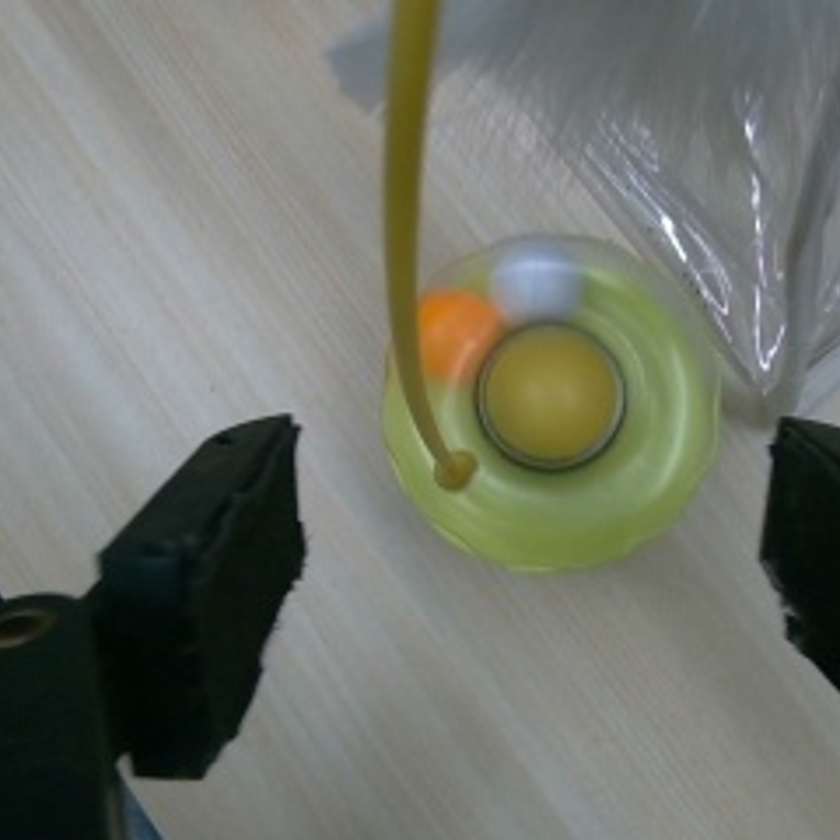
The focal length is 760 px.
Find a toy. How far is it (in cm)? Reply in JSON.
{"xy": [551, 404], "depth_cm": 18.0}
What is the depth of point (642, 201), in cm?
24.3
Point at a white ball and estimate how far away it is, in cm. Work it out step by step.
Pixel: (533, 278)
Endpoints: (490, 288), (577, 277)
Size in pixels = √((577 - 490)² + (288 - 277)²) = 88 px
True size ≈ 2.2 cm
Distance from the camera = focal length · true size / size in pixels = 760 · 2.2 / 88 = 19.0 cm
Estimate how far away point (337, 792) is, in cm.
23.8
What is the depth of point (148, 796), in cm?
24.0
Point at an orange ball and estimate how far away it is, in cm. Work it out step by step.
Pixel: (453, 323)
Endpoints: (460, 292), (460, 383)
Size in pixels = 383 - 292 = 91 px
True size ≈ 2.3 cm
Distance from the camera = focal length · true size / size in pixels = 760 · 2.3 / 91 = 19.2 cm
